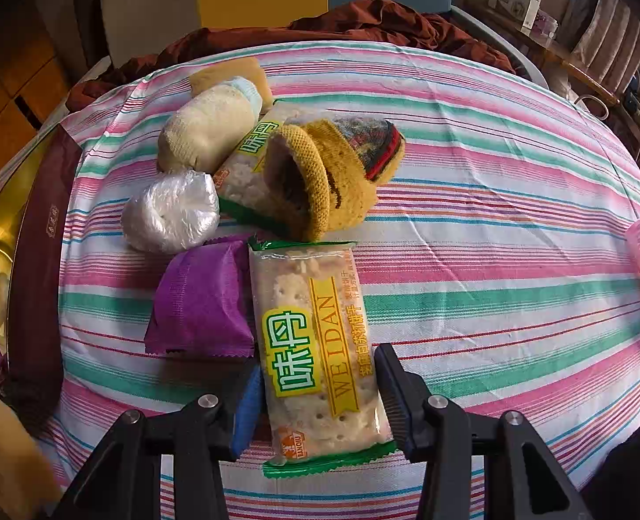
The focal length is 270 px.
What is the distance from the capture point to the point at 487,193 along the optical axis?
0.541 feet

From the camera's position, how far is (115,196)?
0.559 feet

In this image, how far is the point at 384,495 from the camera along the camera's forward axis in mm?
91

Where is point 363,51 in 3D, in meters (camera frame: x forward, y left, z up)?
(0.252, -0.051, 0.253)

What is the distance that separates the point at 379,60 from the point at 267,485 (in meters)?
0.38

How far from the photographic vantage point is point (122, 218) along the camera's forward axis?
0.13 meters

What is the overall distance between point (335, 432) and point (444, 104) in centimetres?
27.3

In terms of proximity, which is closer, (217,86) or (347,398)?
(347,398)

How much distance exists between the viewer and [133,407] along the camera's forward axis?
0.354ft

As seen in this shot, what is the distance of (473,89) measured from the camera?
22.6cm

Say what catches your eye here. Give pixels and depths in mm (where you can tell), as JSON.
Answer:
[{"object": "wrapped ball", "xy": [172, 212], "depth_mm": 124}, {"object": "sock", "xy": [328, 177], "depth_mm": 116}, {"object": "box", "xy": [33, 287]}, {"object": "striped bed cover", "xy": [482, 217], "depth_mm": 157}, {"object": "purple packet", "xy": [200, 305], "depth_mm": 102}]

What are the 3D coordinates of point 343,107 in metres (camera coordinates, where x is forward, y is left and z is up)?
(0.202, -0.020, 0.129)

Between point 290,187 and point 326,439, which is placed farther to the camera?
point 290,187

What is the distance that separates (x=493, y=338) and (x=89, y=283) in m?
0.26

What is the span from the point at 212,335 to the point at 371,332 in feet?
0.24

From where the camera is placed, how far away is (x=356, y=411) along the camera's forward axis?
0.310 ft

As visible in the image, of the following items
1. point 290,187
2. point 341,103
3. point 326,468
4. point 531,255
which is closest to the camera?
point 326,468

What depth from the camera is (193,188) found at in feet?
0.42
